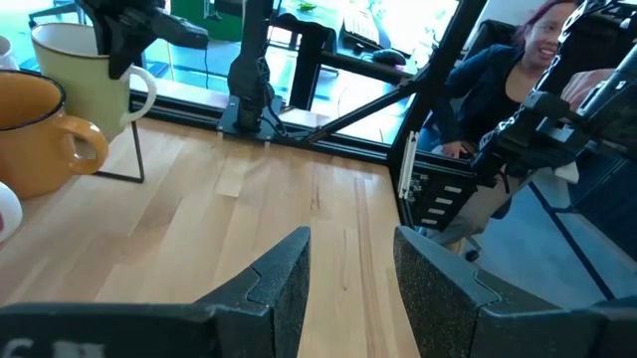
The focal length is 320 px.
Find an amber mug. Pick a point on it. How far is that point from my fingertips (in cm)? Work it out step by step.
Where the fingertips would meet: at (351, 238), depth ≈ 11.0 cm
Amber mug: at (41, 160), depth ≈ 32.8 cm
Forward = object depth − fingertip depth = 32.8 − 11.0 = 21.8 cm
Right of the fingertips ≈ -29.9 cm
Down from the fingertips ≈ -4.1 cm
Straight-line distance = √(forward² + right² + down²) = √(21.8² + (-29.9)² + (-4.1)²) = 37.2 cm
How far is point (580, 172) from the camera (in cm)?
250.8
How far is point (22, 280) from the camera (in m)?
0.421
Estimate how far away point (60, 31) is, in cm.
39.0
